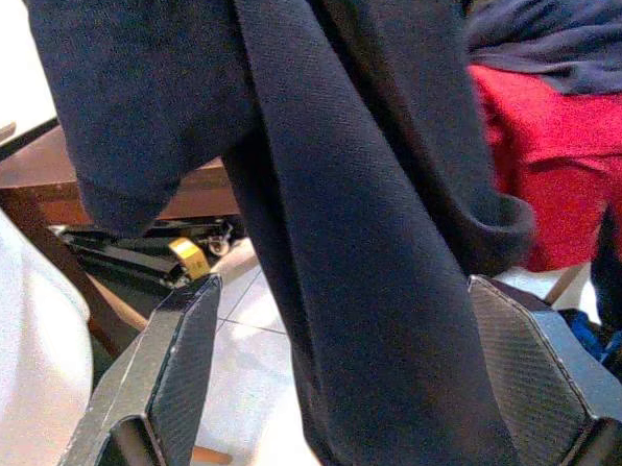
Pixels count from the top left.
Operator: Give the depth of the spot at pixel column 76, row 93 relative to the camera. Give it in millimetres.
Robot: 129 mm
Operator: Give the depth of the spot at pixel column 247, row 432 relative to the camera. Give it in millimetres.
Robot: 955 mm
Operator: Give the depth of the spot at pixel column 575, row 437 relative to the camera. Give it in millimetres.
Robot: 70 mm
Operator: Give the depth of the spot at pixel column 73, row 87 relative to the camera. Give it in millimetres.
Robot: 129 mm
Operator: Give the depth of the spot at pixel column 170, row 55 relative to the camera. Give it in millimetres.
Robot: 130 mm
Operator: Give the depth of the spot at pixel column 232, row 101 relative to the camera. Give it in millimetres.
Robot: 137 mm
